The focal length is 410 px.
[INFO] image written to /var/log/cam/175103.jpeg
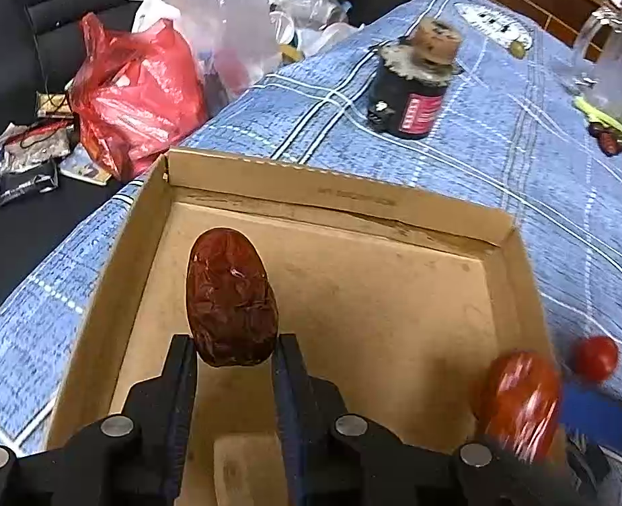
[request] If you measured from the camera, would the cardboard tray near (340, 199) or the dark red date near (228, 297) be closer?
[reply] dark red date
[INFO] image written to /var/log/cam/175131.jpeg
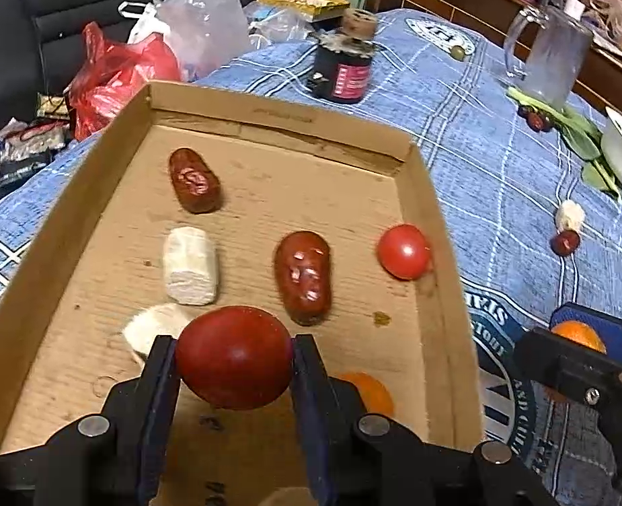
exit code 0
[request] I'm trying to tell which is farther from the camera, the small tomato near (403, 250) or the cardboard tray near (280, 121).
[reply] cardboard tray
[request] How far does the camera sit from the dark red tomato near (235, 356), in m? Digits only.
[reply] 0.101
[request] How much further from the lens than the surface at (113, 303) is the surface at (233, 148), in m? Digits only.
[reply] 0.104
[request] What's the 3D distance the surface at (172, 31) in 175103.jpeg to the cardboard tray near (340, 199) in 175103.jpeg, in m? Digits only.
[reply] 0.562
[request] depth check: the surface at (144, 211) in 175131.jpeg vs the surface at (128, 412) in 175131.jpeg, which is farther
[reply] surface at (144, 211) in 175131.jpeg
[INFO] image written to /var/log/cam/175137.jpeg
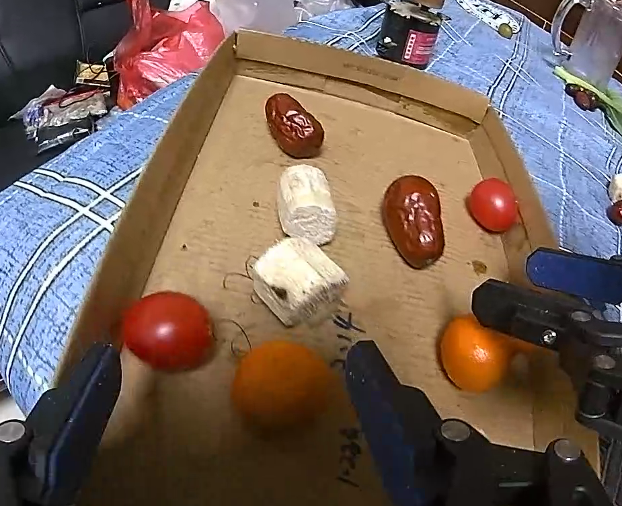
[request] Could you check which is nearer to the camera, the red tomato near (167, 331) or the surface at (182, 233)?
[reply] red tomato near (167, 331)
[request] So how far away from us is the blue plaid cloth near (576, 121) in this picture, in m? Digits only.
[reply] 0.401
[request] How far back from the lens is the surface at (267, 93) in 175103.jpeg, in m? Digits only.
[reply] 0.300
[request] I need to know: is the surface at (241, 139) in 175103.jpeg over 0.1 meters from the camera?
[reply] yes
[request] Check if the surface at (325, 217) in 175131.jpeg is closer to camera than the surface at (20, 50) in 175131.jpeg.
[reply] yes
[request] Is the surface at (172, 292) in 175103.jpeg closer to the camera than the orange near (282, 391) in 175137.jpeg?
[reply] no
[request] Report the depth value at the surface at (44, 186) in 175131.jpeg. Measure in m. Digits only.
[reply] 0.224
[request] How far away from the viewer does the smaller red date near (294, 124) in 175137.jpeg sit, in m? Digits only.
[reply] 0.221
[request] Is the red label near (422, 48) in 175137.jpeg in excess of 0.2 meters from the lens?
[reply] yes
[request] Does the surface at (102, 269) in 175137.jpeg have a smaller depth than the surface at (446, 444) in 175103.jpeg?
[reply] yes
